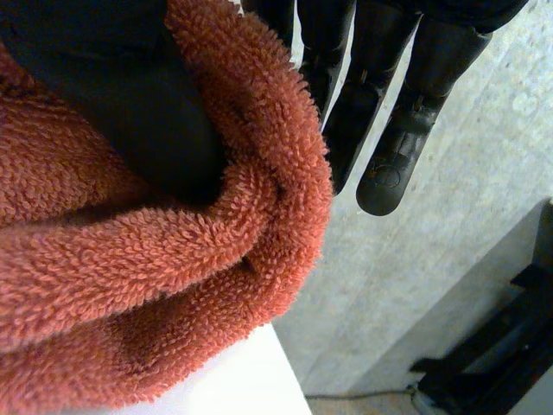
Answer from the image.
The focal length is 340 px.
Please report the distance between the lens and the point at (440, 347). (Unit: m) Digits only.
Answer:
1.106
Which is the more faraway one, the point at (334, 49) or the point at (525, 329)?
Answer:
point at (525, 329)
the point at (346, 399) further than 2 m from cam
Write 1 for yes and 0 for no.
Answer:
0
